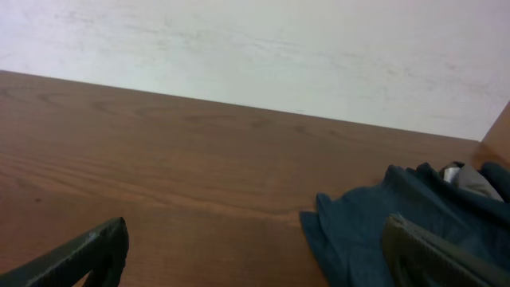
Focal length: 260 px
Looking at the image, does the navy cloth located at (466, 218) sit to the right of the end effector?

Yes

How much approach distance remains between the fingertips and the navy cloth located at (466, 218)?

7.2 in from the fingertips.

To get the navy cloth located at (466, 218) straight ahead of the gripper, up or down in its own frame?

It's down.

